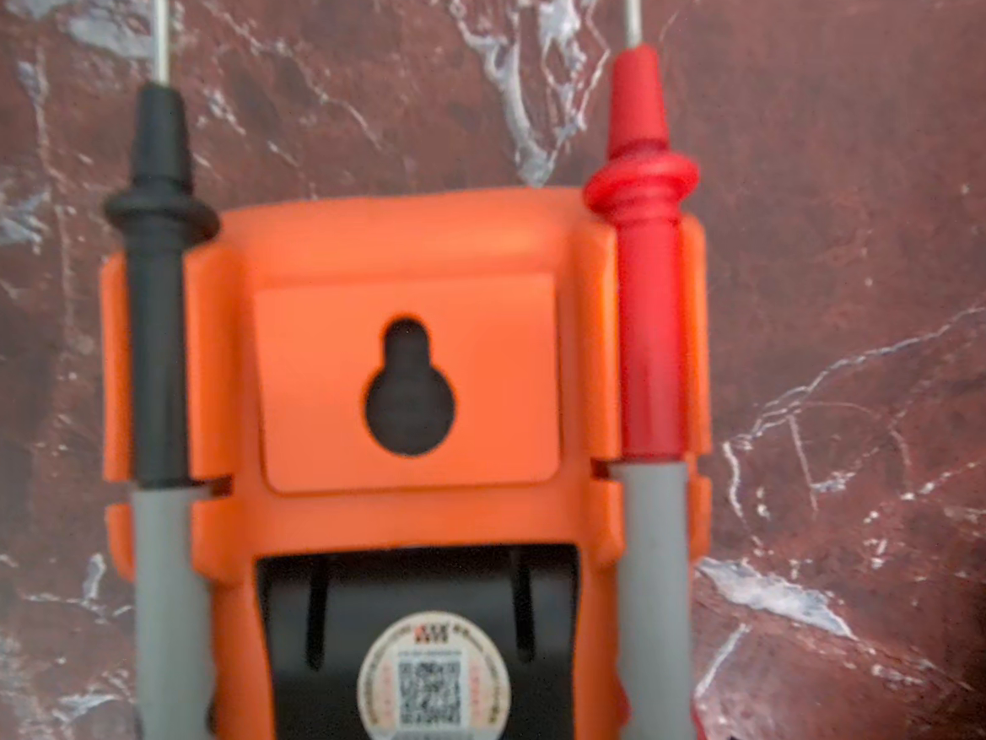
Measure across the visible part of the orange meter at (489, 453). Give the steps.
Real span ≈ 7.2 cm
Edge pixels: (107, 469), (708, 445)
Span in pixels = √((708 - 107)² + (469 - 445)²) = 601 px
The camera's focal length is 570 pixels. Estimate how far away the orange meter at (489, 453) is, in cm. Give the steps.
Depth = focal length × real span / span in pixels = 570 × 7.2 / 601 = 6.8 cm
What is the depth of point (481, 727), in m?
0.075
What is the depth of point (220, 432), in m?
0.071
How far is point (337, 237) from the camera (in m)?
0.075
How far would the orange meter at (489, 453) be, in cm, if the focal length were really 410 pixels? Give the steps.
Depth = focal length × real span / span in pixels = 410 × 7.2 / 601 = 4.9 cm
